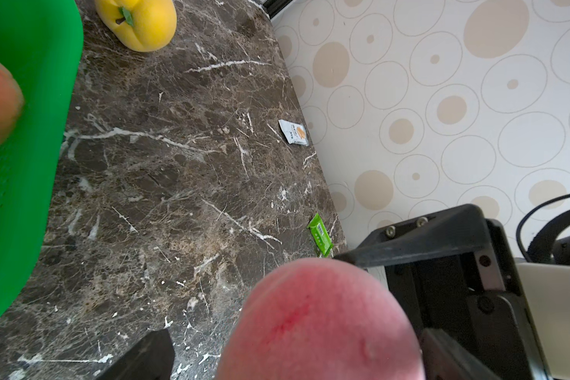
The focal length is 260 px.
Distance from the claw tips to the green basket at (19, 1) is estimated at 28.4 centimeters.
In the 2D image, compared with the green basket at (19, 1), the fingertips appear lower.
